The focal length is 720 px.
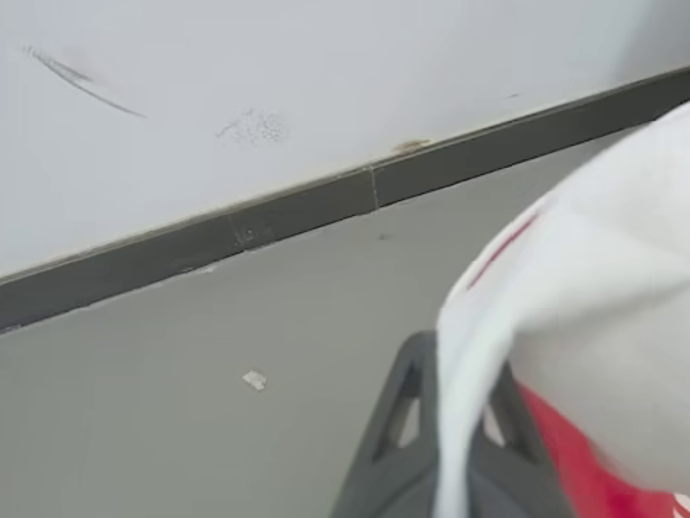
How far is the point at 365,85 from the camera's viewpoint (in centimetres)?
46.0

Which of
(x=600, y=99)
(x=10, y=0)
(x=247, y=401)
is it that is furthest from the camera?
(x=600, y=99)

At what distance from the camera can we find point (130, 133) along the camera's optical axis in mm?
439

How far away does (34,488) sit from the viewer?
0.440 meters

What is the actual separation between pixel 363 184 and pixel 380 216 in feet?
0.086

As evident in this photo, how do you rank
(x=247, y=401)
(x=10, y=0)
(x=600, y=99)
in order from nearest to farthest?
(x=10, y=0), (x=247, y=401), (x=600, y=99)

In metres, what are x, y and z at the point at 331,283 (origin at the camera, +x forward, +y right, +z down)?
(0.497, -0.007, 0.017)

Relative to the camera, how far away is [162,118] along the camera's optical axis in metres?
0.439

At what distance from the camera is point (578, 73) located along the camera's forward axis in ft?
1.663

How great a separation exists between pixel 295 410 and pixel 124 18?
23.7 centimetres

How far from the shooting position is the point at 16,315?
510 mm

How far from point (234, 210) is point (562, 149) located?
25.3 cm

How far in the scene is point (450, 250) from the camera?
19.66 inches

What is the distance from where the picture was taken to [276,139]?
0.474 meters

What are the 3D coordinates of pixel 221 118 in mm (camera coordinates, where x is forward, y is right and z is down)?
(450, -73, -85)

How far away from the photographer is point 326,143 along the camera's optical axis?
19.31 inches

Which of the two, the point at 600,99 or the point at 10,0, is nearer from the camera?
the point at 10,0

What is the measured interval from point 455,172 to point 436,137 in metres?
0.035

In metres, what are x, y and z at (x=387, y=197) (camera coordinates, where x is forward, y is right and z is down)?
(0.531, 0.032, -0.045)

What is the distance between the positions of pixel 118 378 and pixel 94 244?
0.298 feet

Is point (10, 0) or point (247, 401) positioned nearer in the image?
point (10, 0)

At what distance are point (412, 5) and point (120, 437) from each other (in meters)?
0.309

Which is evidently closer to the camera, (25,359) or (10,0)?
(10,0)
